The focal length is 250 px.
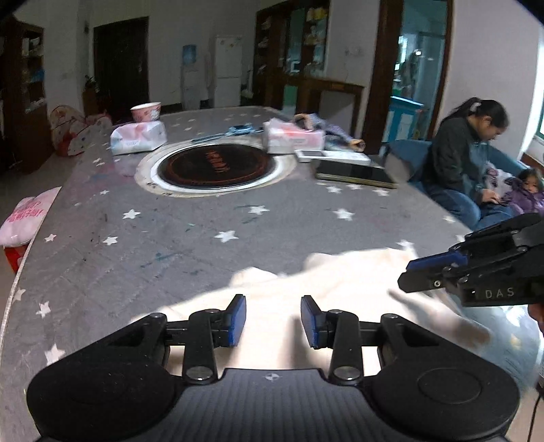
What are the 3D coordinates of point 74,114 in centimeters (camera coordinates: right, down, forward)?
(-291.9, -182.7, 249.1)

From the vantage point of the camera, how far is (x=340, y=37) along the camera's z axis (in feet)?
7.08

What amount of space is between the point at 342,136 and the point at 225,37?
14.075 ft

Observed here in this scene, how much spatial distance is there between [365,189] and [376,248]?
0.533 ft

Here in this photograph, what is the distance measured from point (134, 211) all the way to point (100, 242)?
0.07 metres

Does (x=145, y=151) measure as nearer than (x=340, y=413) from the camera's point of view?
No

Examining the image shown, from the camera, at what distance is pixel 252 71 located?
406.4 cm

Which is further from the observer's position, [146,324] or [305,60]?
[305,60]

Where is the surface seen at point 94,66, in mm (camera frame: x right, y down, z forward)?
(-3091, -2973, 2730)

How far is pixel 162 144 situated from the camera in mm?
544

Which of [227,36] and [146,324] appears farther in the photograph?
[227,36]

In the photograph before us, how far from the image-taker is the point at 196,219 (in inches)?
12.34

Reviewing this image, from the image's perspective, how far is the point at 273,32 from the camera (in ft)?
11.07

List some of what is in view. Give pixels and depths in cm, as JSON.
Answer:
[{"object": "cream folded cloth garment", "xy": [340, 282], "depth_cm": 21.6}, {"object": "grey star-patterned desk", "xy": [204, 238], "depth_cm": 28.4}]

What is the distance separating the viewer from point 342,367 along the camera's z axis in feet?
0.21

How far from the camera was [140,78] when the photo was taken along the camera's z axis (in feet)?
10.88

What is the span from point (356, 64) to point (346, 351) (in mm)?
2959

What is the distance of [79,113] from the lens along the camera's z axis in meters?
2.59
